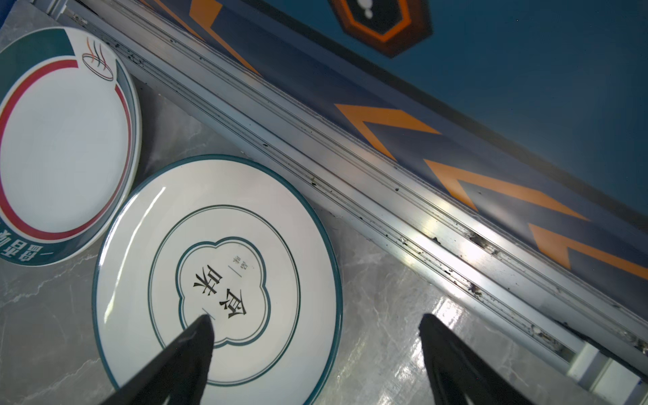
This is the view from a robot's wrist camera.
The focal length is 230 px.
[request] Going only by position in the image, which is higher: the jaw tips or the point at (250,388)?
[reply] In the image, the jaw tips appear higher than the point at (250,388).
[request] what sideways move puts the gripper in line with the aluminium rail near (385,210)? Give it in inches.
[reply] 2.3 in right or so.
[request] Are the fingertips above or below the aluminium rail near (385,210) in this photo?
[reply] In the photo, the fingertips are below the aluminium rail near (385,210).
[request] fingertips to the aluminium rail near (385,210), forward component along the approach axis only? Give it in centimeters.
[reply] About 10.0 cm.
